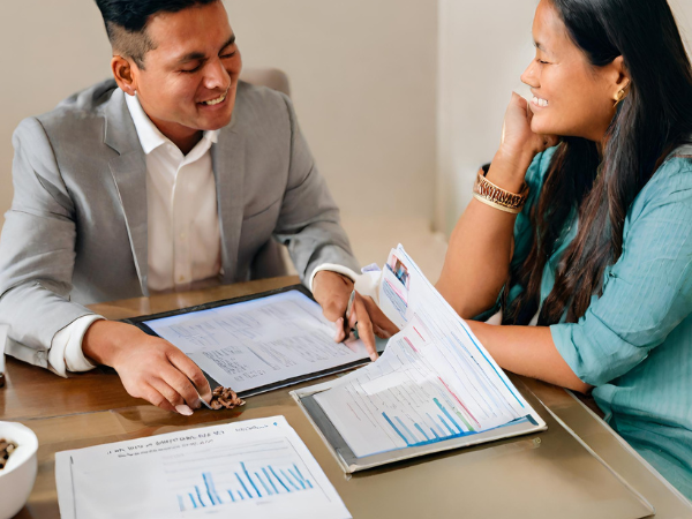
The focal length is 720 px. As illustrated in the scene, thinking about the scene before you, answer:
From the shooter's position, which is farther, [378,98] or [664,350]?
[378,98]

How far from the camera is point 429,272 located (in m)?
3.21

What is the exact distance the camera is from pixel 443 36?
3156 millimetres

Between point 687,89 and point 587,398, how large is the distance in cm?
47

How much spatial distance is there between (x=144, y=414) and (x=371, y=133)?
2443 mm

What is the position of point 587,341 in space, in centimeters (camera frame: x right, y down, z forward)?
(34, 11, 100)

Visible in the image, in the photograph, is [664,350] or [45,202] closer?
[664,350]

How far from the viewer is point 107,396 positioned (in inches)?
40.2

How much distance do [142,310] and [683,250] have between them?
90 cm

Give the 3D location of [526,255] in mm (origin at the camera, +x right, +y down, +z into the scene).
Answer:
(335, -7, 1330)

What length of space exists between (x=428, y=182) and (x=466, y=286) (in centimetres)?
220

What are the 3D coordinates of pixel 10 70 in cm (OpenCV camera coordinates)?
(-126, -71, 269)

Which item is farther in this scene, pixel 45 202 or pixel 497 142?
pixel 497 142

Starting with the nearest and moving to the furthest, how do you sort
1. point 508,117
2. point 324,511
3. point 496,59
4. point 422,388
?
point 324,511 → point 422,388 → point 508,117 → point 496,59

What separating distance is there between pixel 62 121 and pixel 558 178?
0.94 meters

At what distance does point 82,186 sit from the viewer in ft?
4.49

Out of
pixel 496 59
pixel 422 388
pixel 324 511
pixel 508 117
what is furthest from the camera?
pixel 496 59

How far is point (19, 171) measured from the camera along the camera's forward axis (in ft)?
4.58

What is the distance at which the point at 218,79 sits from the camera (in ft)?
4.40

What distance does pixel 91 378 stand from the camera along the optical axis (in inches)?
42.3

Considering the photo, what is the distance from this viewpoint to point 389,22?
3.07 m

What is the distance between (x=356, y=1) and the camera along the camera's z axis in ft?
9.84

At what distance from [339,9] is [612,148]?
7.10 feet
